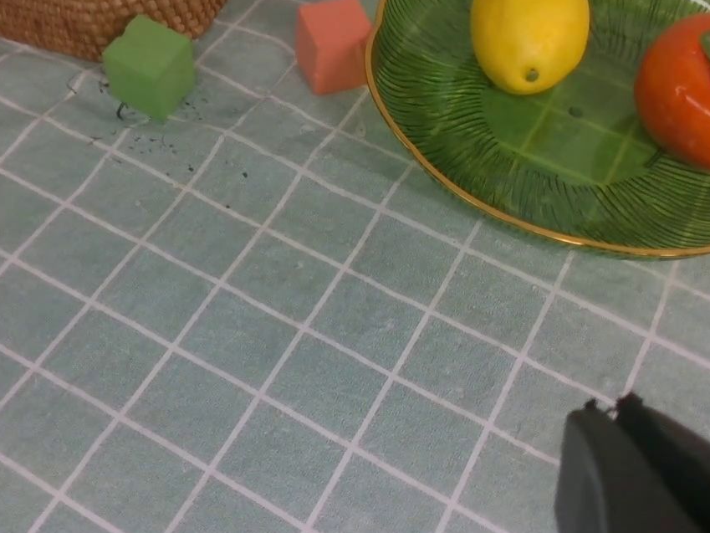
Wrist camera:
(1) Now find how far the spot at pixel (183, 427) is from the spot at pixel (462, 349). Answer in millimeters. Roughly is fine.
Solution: Close to 135 mm.
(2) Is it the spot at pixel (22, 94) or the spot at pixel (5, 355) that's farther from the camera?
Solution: The spot at pixel (22, 94) is deeper.
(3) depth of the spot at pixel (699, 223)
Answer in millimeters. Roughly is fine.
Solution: 405 mm from the camera.
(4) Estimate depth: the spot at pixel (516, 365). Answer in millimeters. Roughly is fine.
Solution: Around 361 mm.
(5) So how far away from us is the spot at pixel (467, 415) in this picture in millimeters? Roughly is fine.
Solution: Around 345 mm.
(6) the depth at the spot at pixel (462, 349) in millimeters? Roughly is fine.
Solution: I'd estimate 363 mm.
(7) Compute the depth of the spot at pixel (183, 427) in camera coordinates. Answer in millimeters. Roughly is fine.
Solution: That's 332 mm.
